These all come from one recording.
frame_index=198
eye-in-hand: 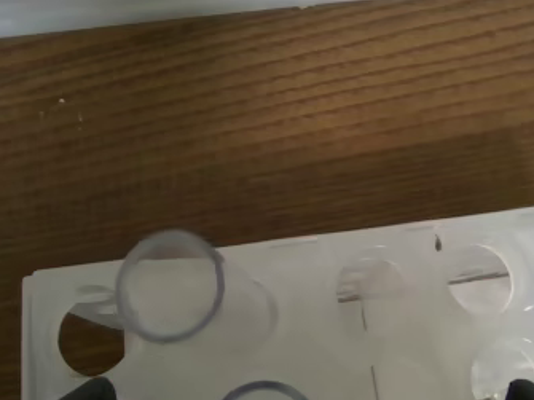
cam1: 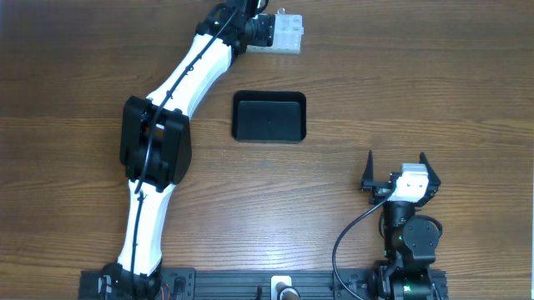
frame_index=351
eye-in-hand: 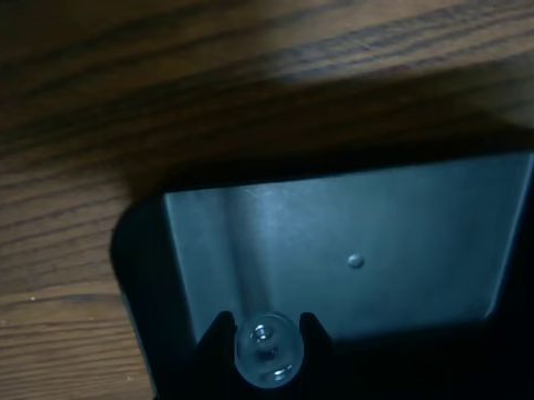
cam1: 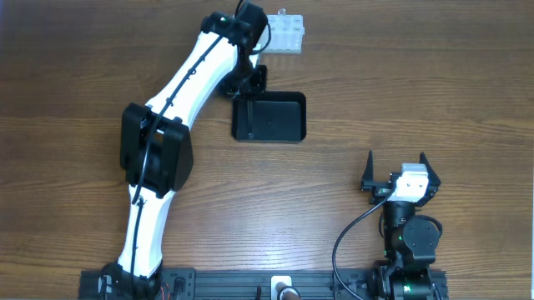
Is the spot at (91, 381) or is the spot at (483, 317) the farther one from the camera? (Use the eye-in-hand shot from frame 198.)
the spot at (483, 317)
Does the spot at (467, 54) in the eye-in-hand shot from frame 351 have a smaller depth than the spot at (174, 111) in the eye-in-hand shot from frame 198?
yep
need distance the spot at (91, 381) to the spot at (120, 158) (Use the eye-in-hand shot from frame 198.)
about 15.0 centimetres
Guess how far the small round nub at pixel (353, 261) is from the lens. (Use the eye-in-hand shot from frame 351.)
about 17.2 centimetres
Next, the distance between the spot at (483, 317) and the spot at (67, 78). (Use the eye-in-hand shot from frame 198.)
about 20.6 centimetres
